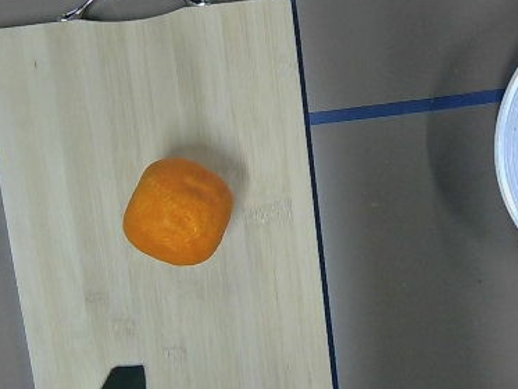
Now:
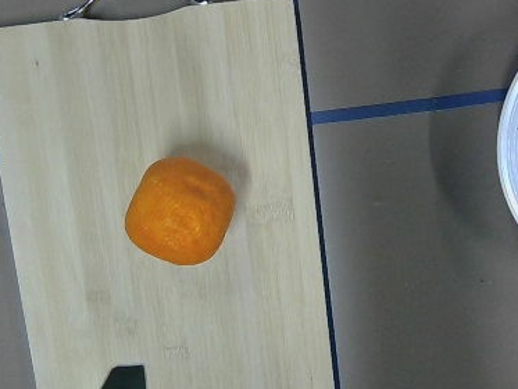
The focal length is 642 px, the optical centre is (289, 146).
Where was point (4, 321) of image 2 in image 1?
[3, 322]
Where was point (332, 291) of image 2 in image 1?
[330, 291]
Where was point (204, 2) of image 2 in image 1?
[202, 3]
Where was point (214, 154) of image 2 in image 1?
[212, 155]
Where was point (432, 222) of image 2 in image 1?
[430, 223]
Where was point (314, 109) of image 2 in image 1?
[312, 109]
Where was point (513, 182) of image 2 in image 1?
[510, 182]
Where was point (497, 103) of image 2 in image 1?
[495, 103]
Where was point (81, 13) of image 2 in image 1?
[79, 14]
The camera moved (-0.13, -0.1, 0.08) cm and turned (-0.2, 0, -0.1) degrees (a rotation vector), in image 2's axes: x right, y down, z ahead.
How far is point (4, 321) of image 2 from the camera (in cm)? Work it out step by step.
In image 1: (3, 322)
Lens distortion: small
Corrected for the turn = (3, 322) rotated by (0.2, 0, 0.1) degrees = (3, 319)
Parallax in y = 319 - 321 = -2 px, too small to triangulate
Depth ~ 53.0 cm
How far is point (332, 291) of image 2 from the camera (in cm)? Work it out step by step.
In image 1: (330, 291)
Lens distortion: small
Corrected for the turn = (330, 291) rotated by (0.2, 0, 0.1) degrees = (330, 289)
Parallax in x = 330 - 332 = -2 px, too small to triangulate
Depth ~ 51.9 cm
